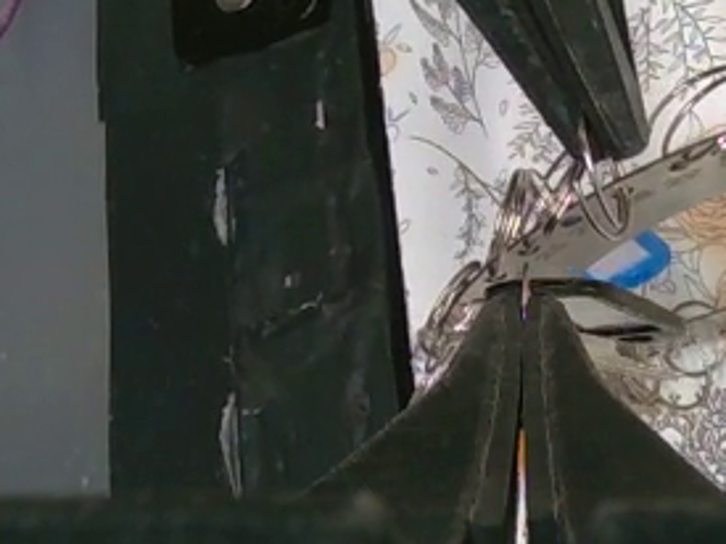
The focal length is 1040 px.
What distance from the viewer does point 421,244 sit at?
1.175 ft

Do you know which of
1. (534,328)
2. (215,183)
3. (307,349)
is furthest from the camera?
(215,183)

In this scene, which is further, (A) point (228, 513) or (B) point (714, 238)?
(B) point (714, 238)

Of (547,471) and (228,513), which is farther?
(547,471)

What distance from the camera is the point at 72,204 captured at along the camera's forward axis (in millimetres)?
448

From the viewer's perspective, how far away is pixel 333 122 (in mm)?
393

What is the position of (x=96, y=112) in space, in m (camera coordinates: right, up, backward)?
(-0.110, 0.068, -0.455)

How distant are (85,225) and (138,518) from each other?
42.0cm

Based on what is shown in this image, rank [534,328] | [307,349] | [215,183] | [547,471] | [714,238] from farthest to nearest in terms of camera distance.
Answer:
[215,183] → [307,349] → [714,238] → [534,328] → [547,471]

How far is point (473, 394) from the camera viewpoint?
10.5 cm

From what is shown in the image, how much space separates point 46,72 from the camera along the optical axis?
18.79 inches

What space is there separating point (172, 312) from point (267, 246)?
45 mm

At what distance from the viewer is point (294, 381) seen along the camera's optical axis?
37.4cm

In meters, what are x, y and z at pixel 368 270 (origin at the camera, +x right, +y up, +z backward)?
(0.003, 0.001, -0.370)

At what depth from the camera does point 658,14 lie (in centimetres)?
33.2

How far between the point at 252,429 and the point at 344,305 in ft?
0.177

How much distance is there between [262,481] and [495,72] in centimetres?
16.2

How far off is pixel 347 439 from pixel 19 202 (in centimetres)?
19.5

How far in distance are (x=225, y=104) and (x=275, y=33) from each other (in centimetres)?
3.5

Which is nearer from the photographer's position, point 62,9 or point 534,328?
point 534,328

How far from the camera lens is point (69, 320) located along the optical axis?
434mm

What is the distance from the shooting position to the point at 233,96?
0.419m

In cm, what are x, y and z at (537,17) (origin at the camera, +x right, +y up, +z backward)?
(2.7, 4.0, -15.8)
